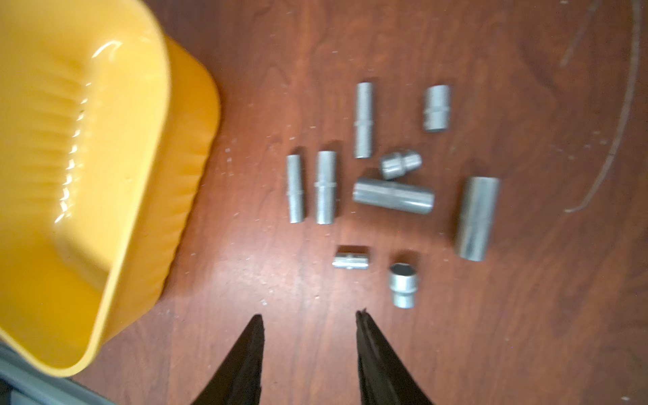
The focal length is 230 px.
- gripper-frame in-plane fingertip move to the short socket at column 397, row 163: Right by 49 mm; up by 44 mm.
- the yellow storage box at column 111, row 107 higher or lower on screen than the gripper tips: Higher.
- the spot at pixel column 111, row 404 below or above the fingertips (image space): Below.
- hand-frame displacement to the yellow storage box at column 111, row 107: Left by 184 mm; up by 66 mm; forward by 151 mm.
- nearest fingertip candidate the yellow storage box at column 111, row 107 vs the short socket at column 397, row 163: The short socket.
